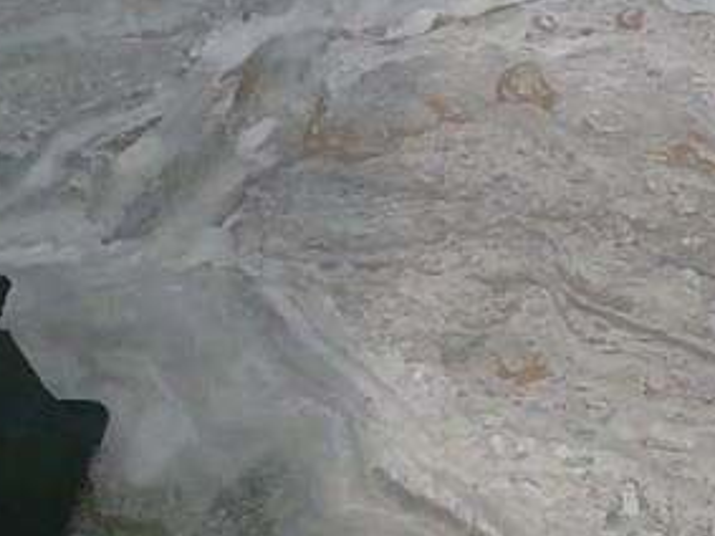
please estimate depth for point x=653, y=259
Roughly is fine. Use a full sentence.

The depth of point x=653, y=259 is 19 cm.

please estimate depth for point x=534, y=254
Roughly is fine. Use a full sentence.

The depth of point x=534, y=254 is 20 cm.

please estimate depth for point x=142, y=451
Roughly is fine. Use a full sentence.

The depth of point x=142, y=451 is 18 cm.

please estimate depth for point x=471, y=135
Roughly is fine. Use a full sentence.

The depth of point x=471, y=135 is 22 cm.

